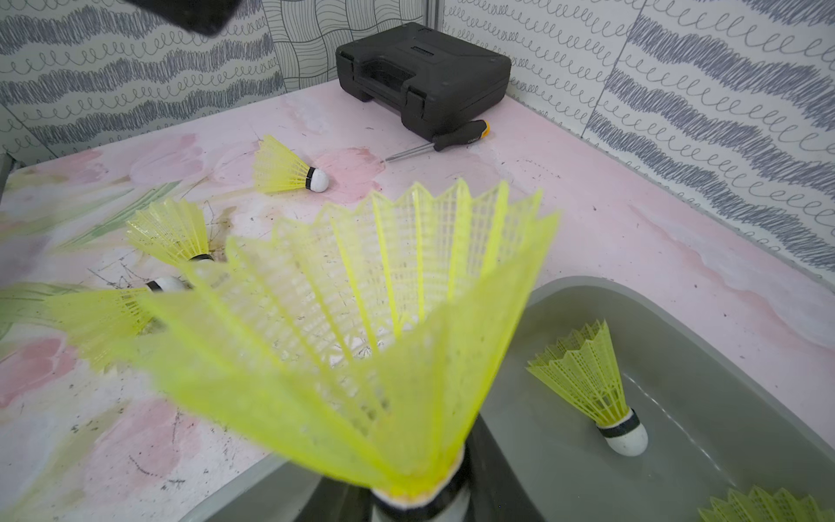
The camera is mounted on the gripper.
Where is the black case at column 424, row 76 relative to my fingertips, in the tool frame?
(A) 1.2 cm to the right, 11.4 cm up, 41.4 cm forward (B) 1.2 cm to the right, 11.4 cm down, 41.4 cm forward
A

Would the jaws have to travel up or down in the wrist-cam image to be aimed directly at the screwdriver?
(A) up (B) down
A

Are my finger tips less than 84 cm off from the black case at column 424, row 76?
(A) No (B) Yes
B

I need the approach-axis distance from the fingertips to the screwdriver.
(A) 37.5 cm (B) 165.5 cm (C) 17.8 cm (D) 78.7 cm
A

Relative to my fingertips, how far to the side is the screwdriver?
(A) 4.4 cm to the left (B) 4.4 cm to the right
B

